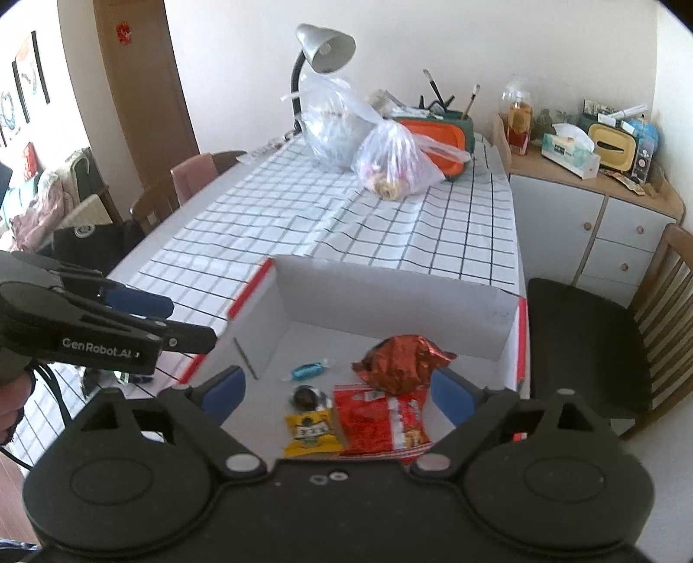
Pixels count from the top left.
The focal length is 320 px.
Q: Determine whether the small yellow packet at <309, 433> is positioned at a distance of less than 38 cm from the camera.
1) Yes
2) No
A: 1
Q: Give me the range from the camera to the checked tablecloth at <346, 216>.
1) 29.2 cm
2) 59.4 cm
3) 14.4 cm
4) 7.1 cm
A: 2
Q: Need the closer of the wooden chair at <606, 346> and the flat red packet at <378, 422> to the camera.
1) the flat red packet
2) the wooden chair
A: 1
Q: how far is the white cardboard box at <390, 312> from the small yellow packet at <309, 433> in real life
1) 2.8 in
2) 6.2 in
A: 2
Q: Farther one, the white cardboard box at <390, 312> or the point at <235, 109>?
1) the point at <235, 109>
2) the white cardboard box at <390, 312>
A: 1
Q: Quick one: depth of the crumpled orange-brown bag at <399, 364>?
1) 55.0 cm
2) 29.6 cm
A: 2
